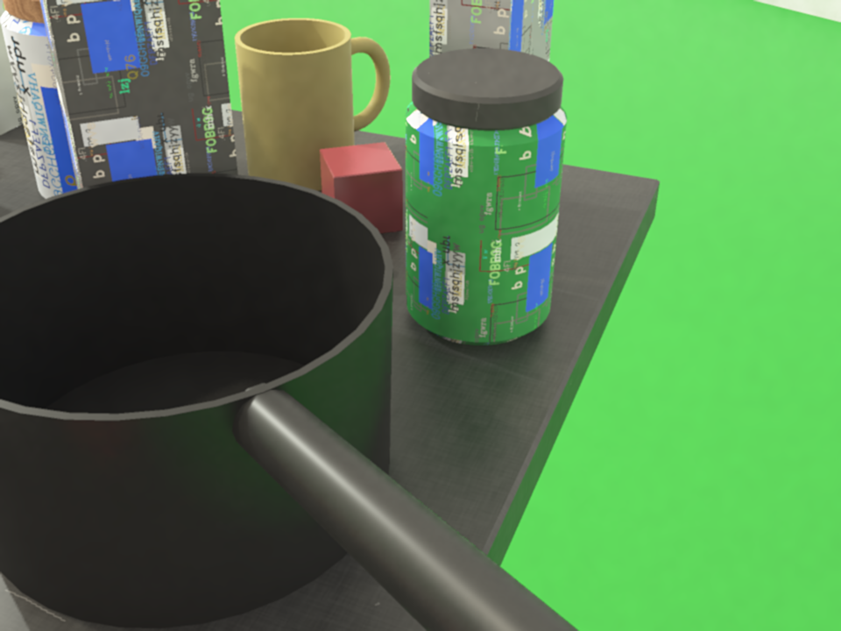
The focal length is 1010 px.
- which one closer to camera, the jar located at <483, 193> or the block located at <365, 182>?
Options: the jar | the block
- the jar
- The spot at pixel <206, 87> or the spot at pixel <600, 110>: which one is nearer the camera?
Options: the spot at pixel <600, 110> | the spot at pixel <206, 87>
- the spot at pixel <206, 87>
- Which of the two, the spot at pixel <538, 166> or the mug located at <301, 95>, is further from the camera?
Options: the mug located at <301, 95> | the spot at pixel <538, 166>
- the mug located at <301, 95>
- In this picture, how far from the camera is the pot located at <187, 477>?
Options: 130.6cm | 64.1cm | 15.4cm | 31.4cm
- 31.4cm
